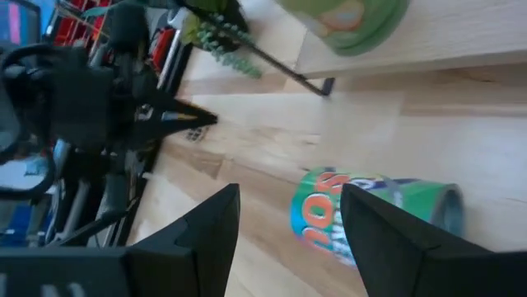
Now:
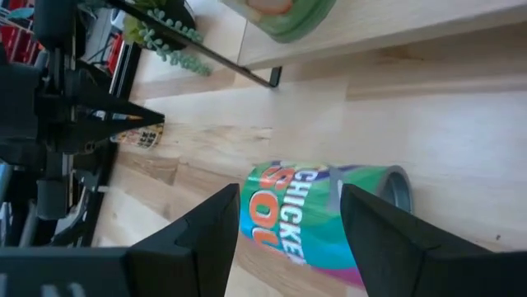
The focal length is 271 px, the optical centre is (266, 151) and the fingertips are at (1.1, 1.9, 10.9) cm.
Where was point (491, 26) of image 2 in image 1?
out of view
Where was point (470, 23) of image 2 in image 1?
out of view
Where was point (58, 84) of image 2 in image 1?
[127, 86]
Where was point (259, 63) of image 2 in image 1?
[318, 73]
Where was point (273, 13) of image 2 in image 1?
[343, 30]
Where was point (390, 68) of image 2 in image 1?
[450, 88]
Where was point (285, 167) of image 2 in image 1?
[339, 174]
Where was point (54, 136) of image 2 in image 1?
[123, 135]
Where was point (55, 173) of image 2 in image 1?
[120, 167]
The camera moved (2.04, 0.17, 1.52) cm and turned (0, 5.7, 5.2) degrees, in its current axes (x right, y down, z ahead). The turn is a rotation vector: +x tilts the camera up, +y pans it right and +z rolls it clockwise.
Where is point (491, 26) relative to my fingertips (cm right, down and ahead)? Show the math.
In image 1: out of view, so can't triangulate
Estimated depth ≈ 11.8 cm
Right of the camera = (x - centre x) * depth / focal length = (491 - 266) * 11.8 / 271 = 9.8 cm
Down from the camera = (y - centre y) * depth / focal length = (26 - 151) * 11.8 / 271 = -5.4 cm
Offset = (right, down, depth) - fingertips = (9.8, -5.4, 11.8) - (1.1, 1.9, 10.9) = (8.7, -7.3, 0.9) cm
Would the fingertips close on that exact spot? no
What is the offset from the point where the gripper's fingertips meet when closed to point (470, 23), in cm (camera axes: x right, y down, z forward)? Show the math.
In image 1: out of view, so can't triangulate
Estimated depth ≈ 12.1 cm
Right of the camera = (x - centre x) * depth / focal length = (470 - 266) * 12.1 / 271 = 9.1 cm
Down from the camera = (y - centre y) * depth / focal length = (23 - 151) * 12.1 / 271 = -5.7 cm
Offset = (right, down, depth) - fingertips = (9.1, -5.7, 12.1) - (1.1, 1.9, 10.9) = (8.0, -7.6, 1.2) cm
Would the fingertips close on that exact spot? no
